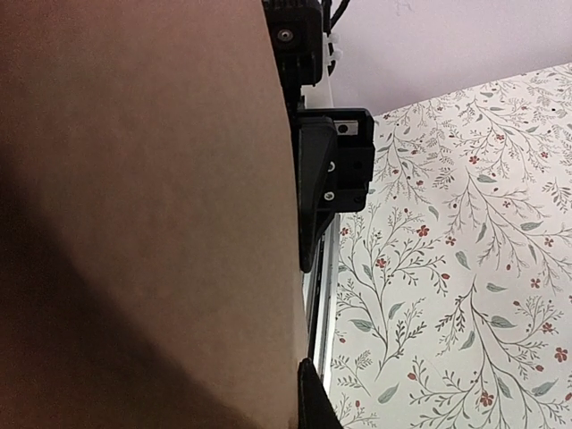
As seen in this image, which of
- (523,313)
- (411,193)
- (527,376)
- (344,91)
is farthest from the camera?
(344,91)

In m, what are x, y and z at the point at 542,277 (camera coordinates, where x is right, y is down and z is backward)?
(0.304, 0.077, -0.271)

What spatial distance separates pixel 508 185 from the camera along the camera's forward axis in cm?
37.3

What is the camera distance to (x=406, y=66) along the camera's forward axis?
1.968 ft

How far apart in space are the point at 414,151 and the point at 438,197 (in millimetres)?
128

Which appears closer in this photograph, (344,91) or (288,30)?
(288,30)

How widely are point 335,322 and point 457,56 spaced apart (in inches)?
24.25

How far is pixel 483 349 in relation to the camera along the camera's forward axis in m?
0.266

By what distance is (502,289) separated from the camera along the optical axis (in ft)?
0.966

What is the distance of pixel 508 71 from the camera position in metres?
0.544

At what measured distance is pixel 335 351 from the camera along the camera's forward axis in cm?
36.1

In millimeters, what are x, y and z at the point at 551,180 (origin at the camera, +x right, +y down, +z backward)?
(390, -47, -331)

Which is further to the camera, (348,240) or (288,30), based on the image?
(348,240)

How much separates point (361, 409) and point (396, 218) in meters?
0.281

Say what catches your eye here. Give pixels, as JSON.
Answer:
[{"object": "cardboard", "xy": [144, 215]}]

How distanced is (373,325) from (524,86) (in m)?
0.579

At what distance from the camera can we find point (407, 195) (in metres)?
0.468

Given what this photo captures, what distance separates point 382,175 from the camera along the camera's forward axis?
0.525 m
